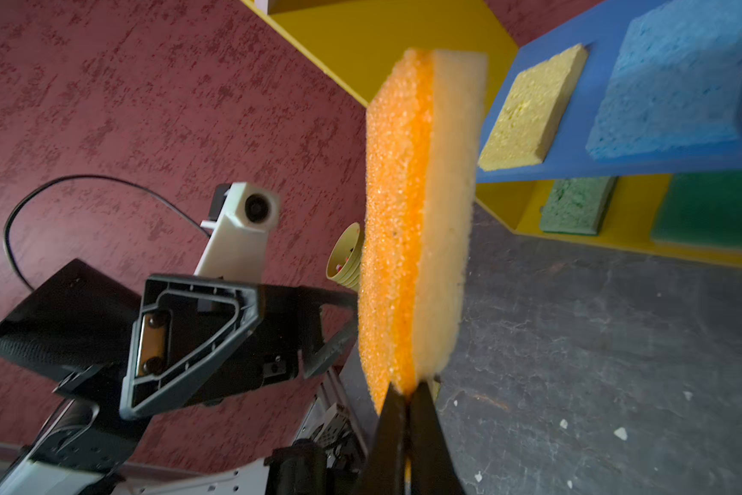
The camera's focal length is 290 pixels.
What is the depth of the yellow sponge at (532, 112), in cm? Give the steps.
Physical size ≈ 12.2 cm
Edges: (507, 168), (559, 54)
Size in the image = √((559 − 507)² + (168 − 54)²) = 125 px
Depth = focal length × physical size / size in the image = 290 × 12.2 / 125 = 28.3 cm
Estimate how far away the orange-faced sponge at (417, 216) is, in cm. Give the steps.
Physical size ≈ 8.5 cm
Edges: (406, 396), (429, 51)
Size in the image = √((429 − 406)² + (396 − 51)²) = 346 px
Depth = focal length × physical size / size in the image = 290 × 8.5 / 346 = 7.1 cm
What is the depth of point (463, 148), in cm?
7.2
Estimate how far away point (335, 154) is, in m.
0.680
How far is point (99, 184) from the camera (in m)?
0.504
